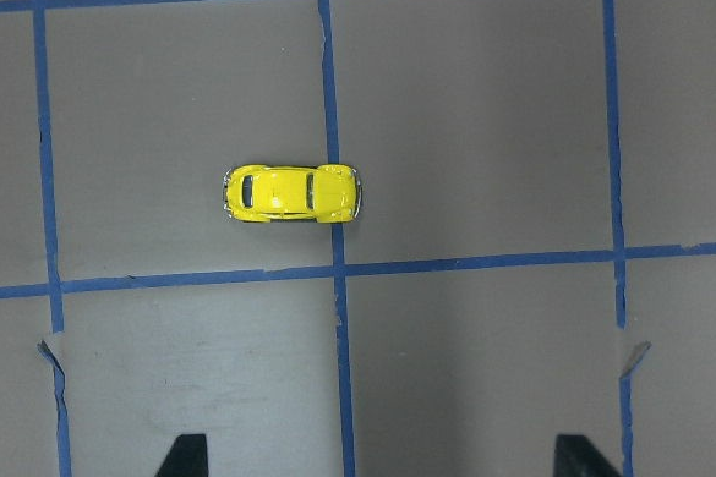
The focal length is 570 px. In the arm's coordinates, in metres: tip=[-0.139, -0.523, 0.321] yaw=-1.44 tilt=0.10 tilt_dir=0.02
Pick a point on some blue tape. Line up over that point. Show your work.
Blue tape: at (331, 96)
Where the gripper would land: (343, 310)
Error right in the image ≈ -0.009 m
Error up in the image ≈ 0.183 m
Image right, in the arm's axes = (cos(yaw), sin(yaw)) = (cos(-1.44), sin(-1.44)) = (0.130, -0.991)
Image up, in the arm's axes = (-sin(yaw), cos(yaw)) = (0.991, 0.130)
Move = error right · image right + error up · image up = -0.009 · (0.130, -0.991) + 0.183 · (0.991, 0.130) = (0.180, 0.033) m
Goal = tip + move = (-0.139, -0.523) + (0.180, 0.033) = (0.041, -0.490) m
Distance to move = √(0.180² + 0.033²) = 0.183 m
Lined up before the move (within 0.02 m)? 0.183 ≥ 0.02, so no
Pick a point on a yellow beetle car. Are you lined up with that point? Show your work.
Yellow beetle car: at (293, 193)
Where the gripper would land: (343, 310)
Error right in the image ≈ -0.040 m
Error up in the image ≈ 0.097 m
Image right, in the arm's axes = (cos(yaw), sin(yaw)) = (cos(-1.44), sin(-1.44)) = (0.130, -0.991)
Image up, in the arm's axes = (-sin(yaw), cos(yaw)) = (0.991, 0.130)
Move = error right · image right + error up · image up = -0.040 · (0.130, -0.991) + 0.097 · (0.991, 0.130) = (0.091, 0.052) m
Goal = tip + move = (-0.139, -0.523) + (0.091, 0.052) = (-0.048, -0.471) m
Distance to move = √(0.091² + 0.052²) = 0.105 m
Lined up (within 0.02 m)? 0.105 ≥ 0.02, so no
